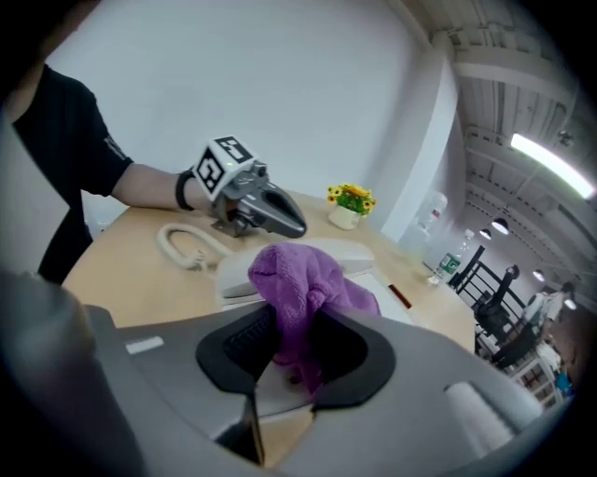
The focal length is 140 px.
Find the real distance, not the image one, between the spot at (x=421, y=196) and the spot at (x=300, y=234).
As the crow flies, the spot at (x=421, y=196) to the spot at (x=300, y=234) is 1.506 m.
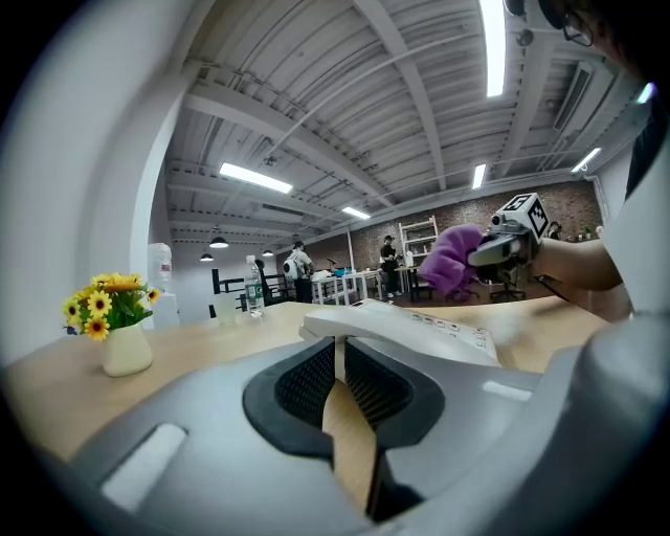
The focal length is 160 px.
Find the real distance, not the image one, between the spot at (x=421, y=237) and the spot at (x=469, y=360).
As the crow flies, the spot at (x=421, y=237) to the spot at (x=469, y=360) is 4.834 m.
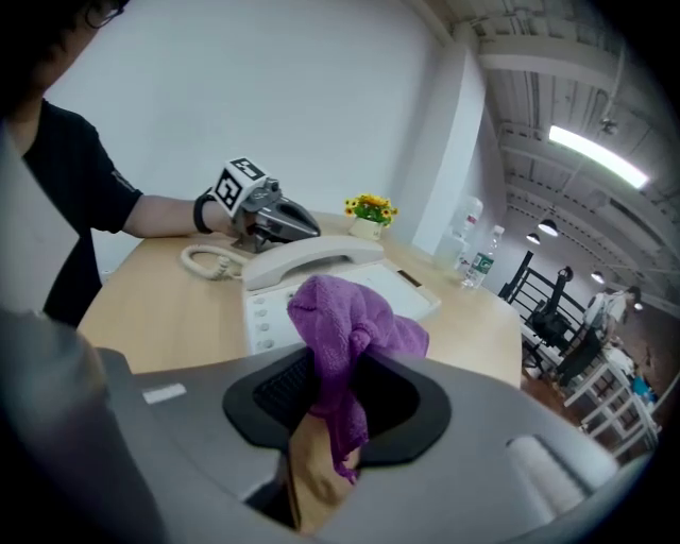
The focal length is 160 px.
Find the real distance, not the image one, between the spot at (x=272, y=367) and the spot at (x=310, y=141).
As the crow flies, the spot at (x=272, y=367) to the spot at (x=310, y=141) is 0.972 m.
